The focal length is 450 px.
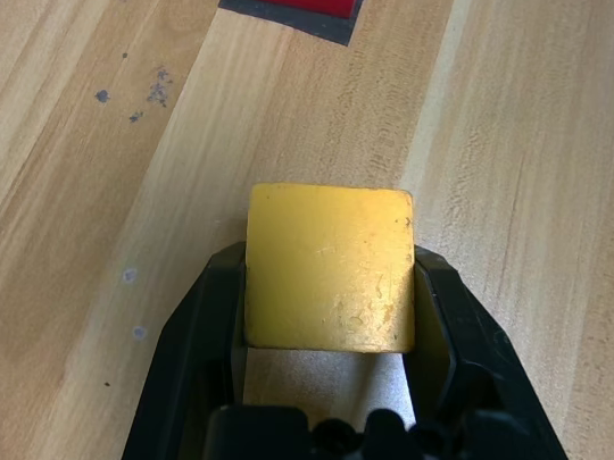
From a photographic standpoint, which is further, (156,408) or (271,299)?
(271,299)

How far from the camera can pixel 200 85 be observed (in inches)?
5.99

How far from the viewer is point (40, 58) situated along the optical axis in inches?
5.96

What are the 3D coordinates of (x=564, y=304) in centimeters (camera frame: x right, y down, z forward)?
(7.9, 2.3, 14.0)

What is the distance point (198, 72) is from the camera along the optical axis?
153 millimetres

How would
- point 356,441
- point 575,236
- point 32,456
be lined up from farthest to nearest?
1. point 575,236
2. point 32,456
3. point 356,441

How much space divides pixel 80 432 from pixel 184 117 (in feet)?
0.332

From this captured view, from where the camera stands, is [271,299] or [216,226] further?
[216,226]

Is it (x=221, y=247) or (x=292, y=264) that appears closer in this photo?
(x=292, y=264)

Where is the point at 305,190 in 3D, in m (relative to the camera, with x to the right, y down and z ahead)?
(0.000, -0.009, 0.102)

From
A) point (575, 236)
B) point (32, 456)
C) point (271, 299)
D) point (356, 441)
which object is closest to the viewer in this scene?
point (356, 441)

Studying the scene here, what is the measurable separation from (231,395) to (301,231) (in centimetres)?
3.8

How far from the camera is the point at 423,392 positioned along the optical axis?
94 millimetres

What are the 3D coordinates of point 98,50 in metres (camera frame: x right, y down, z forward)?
(-0.072, -0.062, 0.153)

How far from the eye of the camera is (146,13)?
15.8 centimetres

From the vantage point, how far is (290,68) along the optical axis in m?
0.155

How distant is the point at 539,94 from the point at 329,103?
0.073 meters

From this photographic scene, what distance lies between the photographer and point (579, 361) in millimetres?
136

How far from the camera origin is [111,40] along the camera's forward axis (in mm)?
155

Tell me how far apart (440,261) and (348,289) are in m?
0.023

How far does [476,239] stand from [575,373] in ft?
0.160

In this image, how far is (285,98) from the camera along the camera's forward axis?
0.152 meters
